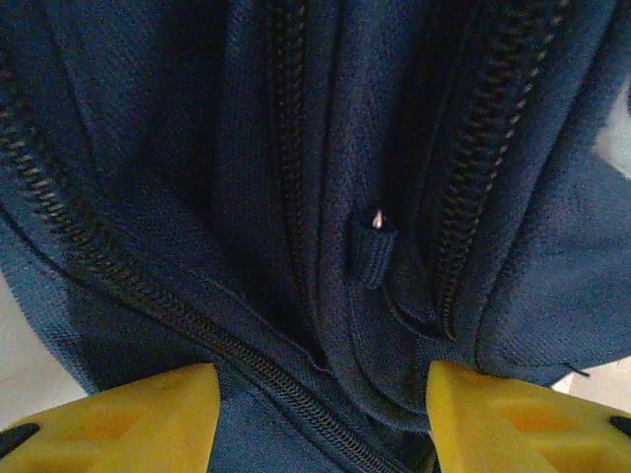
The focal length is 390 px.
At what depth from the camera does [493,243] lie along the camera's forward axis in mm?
64

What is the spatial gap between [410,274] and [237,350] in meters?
0.041

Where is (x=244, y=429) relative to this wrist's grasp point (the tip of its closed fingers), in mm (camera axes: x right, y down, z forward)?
(-20, 15, 4)

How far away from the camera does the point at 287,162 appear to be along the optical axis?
0.231ft

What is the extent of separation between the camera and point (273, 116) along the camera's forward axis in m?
0.068

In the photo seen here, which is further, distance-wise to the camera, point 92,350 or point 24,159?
point 92,350

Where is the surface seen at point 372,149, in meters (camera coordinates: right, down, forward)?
(0.010, -0.015, 0.066)

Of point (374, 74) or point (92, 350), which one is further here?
point (92, 350)

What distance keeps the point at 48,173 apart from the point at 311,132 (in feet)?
0.142

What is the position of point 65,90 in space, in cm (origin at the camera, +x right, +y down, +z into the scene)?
(-4.1, -2.3, 6.2)

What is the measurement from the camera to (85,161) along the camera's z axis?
0.068 meters

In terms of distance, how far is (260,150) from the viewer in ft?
0.238

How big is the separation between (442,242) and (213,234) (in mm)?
47

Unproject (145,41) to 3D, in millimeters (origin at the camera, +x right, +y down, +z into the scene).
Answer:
(-29, -33, 65)

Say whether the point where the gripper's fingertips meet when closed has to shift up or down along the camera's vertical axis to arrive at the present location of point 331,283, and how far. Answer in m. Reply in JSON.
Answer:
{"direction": "up", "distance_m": 0.025}

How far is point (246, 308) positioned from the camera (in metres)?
0.085

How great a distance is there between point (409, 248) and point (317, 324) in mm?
26

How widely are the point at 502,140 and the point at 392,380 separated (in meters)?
0.062

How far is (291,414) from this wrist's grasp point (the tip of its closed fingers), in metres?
0.013

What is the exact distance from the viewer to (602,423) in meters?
0.062

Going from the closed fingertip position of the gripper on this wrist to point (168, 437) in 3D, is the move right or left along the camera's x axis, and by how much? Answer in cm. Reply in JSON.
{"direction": "left", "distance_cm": 2.7}

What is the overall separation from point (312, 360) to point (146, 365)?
3.7 centimetres

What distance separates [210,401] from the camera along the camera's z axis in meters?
0.086

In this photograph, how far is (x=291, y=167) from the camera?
0.071 m
